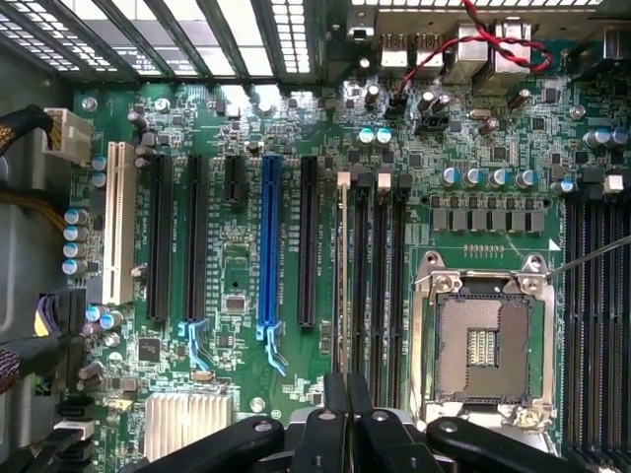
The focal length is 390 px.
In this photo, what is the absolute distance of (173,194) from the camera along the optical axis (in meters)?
0.216

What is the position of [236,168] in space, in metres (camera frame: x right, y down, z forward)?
(-0.043, -0.039, 0.210)

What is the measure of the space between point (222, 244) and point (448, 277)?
12.4 cm

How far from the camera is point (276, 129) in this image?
21.6cm

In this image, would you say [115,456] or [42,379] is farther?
[115,456]

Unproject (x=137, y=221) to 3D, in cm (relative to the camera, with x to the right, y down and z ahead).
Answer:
(-9.9, -1.1, 21.5)

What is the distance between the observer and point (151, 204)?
0.688 ft

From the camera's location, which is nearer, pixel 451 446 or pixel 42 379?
pixel 451 446

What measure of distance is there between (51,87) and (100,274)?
0.106m

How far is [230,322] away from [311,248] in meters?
0.061

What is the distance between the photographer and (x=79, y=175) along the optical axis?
0.217m

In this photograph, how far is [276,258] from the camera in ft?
0.691

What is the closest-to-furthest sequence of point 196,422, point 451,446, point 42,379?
point 451,446 → point 42,379 → point 196,422

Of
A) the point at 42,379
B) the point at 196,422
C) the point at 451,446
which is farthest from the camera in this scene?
the point at 196,422

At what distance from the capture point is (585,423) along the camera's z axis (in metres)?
0.206

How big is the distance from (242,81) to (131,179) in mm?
81

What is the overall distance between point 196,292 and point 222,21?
13.2 cm

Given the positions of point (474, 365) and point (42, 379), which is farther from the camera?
point (474, 365)

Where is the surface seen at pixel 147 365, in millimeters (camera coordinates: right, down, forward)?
(-93, 69, 215)

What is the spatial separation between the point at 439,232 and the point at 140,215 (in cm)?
16.5

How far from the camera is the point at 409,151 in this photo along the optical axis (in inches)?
8.39

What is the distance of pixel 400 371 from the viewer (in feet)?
0.682

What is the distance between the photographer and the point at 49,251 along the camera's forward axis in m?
0.209
